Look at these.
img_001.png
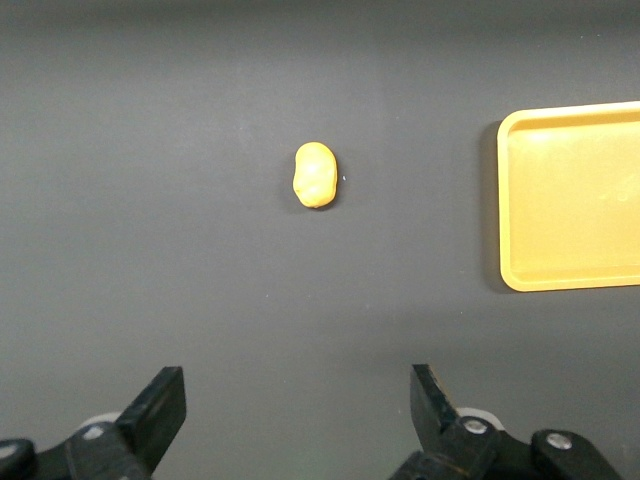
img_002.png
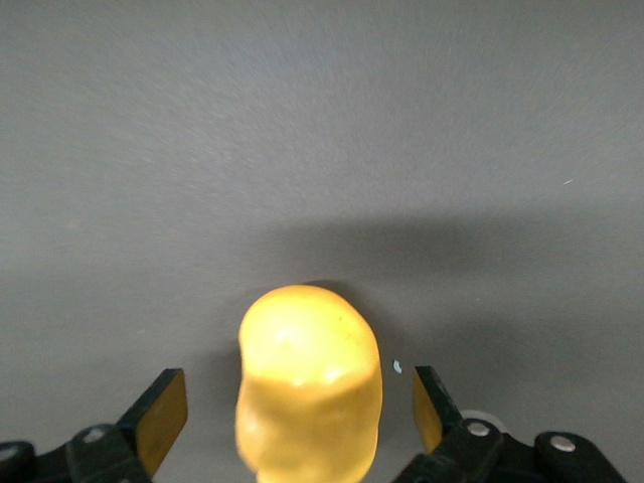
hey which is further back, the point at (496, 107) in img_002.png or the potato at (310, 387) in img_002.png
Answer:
point at (496, 107) in img_002.png
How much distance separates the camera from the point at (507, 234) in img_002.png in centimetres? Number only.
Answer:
18.2
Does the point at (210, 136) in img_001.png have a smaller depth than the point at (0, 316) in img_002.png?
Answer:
No
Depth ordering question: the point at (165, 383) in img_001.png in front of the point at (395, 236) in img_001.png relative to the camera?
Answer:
Yes
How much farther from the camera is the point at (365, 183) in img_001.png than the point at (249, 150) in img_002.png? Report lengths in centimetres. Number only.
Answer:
41.6
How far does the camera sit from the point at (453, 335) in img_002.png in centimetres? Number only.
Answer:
19.0
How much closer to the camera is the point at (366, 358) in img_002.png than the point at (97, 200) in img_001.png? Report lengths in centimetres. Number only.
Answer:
46.2
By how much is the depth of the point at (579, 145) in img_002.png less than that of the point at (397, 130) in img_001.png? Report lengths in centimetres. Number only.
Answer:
41.0
